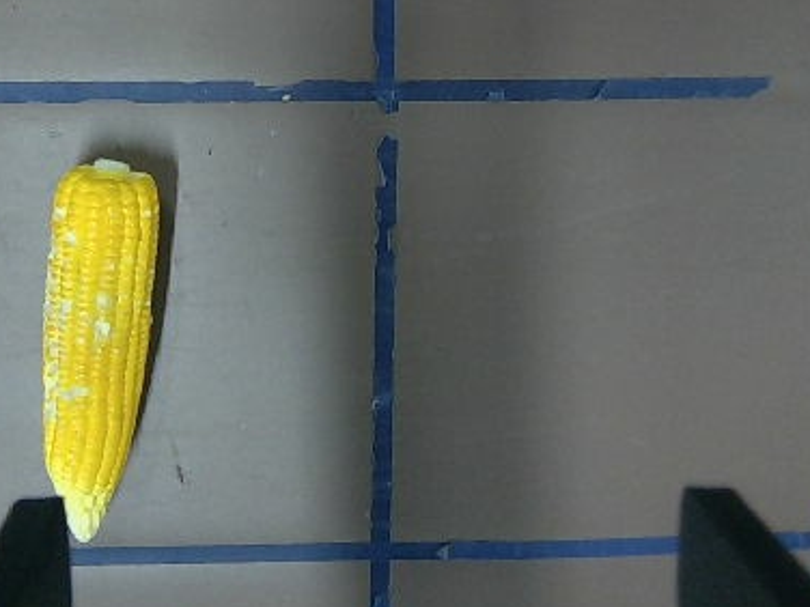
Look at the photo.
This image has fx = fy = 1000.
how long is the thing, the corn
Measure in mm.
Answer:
184mm
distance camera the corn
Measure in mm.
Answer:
437mm
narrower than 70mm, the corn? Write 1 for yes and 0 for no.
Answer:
1
